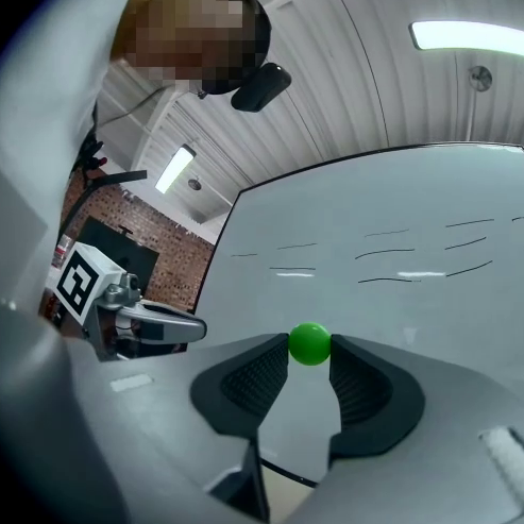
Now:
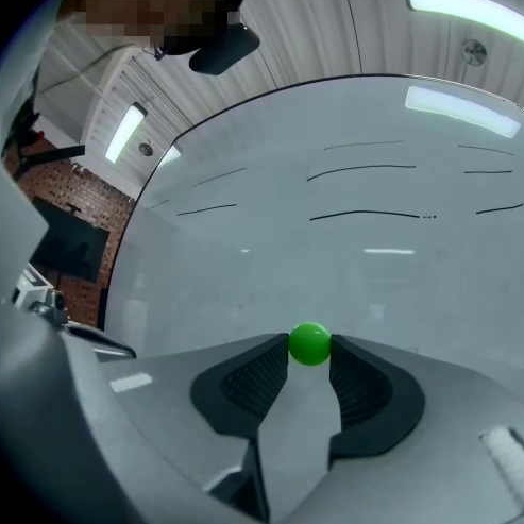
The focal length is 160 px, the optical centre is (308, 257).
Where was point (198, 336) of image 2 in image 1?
hidden
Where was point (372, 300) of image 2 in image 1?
[384, 321]
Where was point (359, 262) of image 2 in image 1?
[379, 304]
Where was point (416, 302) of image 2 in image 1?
[403, 322]
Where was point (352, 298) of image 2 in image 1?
[376, 319]
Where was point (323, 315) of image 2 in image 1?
[363, 327]
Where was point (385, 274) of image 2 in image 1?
[390, 310]
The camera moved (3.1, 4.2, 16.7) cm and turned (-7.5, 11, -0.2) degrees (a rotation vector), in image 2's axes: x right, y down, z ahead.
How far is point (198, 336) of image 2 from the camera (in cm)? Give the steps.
Match in image 1: hidden, so can't triangulate
Depth by eye ≈ 13.3 cm
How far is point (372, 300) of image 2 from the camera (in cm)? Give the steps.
Match in image 1: (384, 321)
Lens distortion: too large to triangulate
Depth by eye ≈ 10.6 cm
